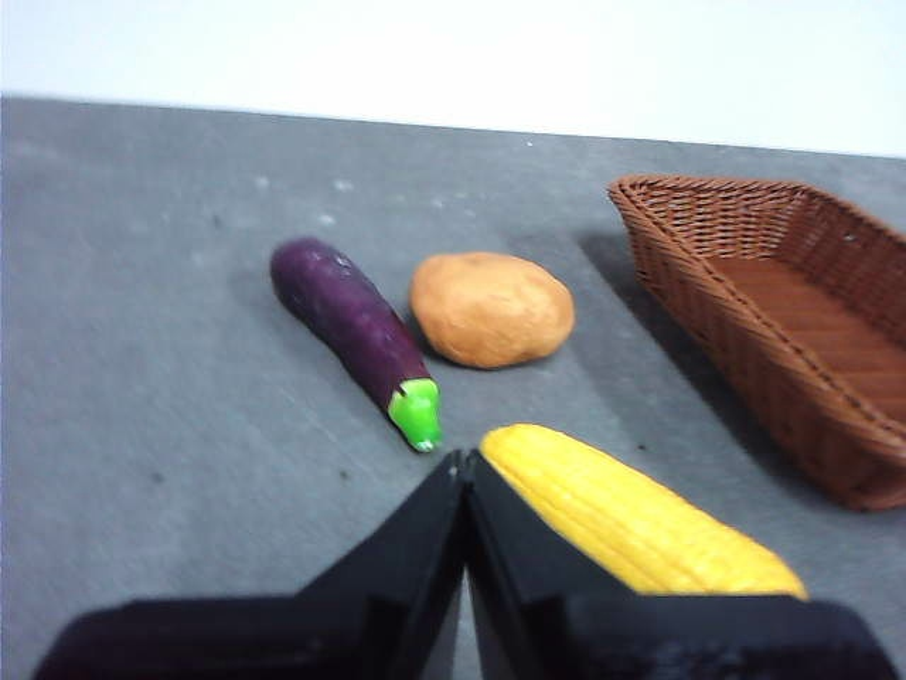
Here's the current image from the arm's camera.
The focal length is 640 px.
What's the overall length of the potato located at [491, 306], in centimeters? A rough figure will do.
9 centimeters
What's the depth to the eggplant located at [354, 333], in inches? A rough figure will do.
12 inches
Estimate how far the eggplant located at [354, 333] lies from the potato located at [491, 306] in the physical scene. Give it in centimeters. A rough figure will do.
7 centimeters
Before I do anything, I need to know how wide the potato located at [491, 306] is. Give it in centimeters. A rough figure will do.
6 centimeters
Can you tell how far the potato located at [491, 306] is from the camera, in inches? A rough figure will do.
13 inches
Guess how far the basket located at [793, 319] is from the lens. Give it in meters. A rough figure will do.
0.44 meters
